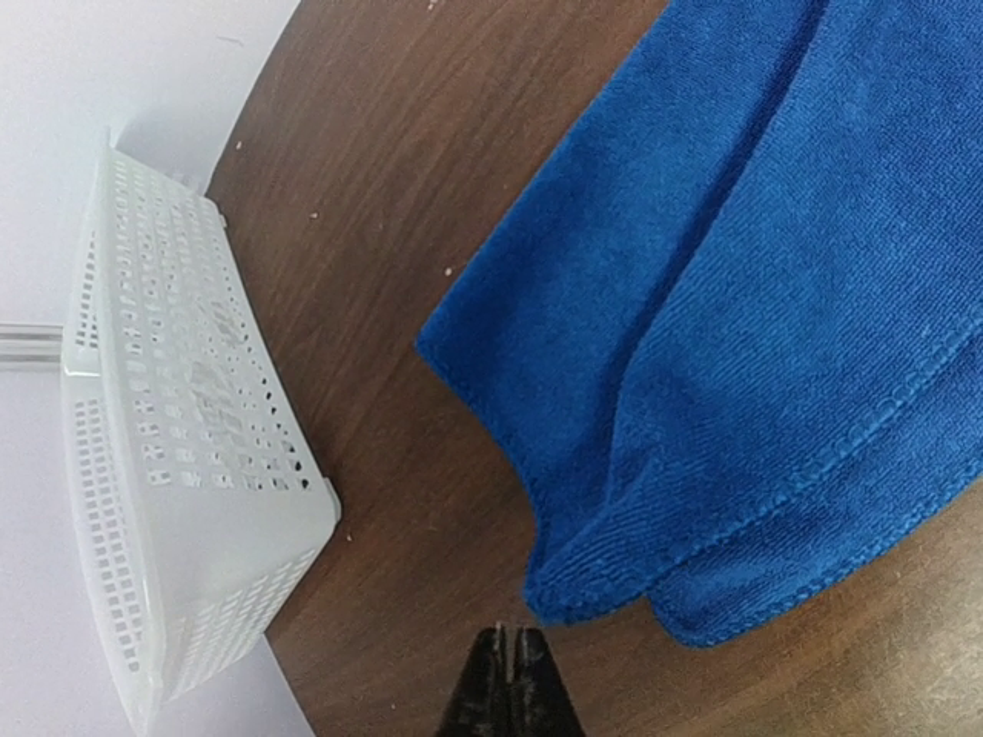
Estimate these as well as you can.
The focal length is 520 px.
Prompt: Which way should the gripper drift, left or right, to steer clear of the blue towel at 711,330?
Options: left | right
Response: left

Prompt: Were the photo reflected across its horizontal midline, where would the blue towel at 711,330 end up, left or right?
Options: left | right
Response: right

